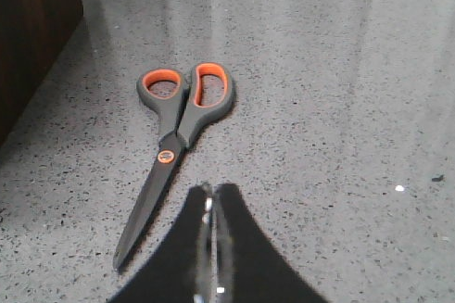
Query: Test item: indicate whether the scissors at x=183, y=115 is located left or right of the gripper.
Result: left
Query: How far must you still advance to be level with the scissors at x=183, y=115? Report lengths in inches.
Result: 8.0 in
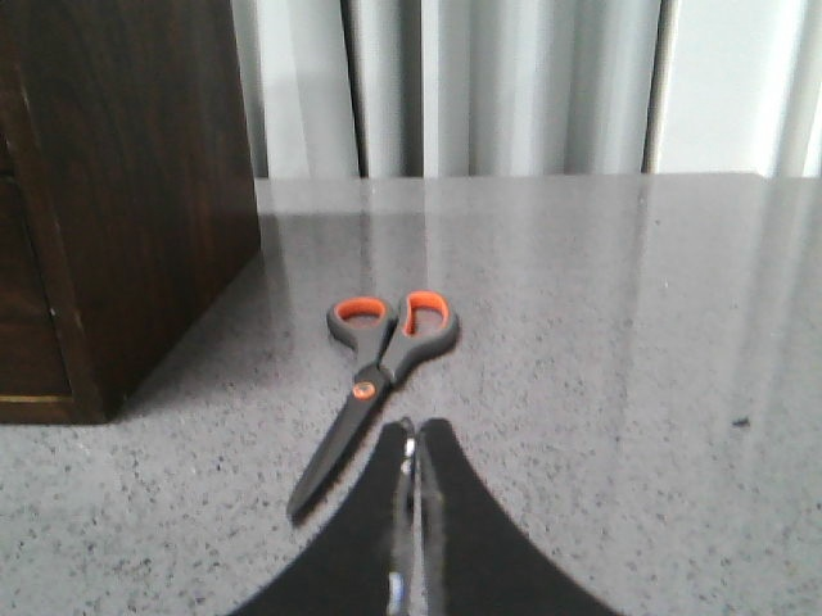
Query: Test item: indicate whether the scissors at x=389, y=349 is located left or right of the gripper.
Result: left
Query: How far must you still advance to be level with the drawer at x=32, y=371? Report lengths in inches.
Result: 6.1 in
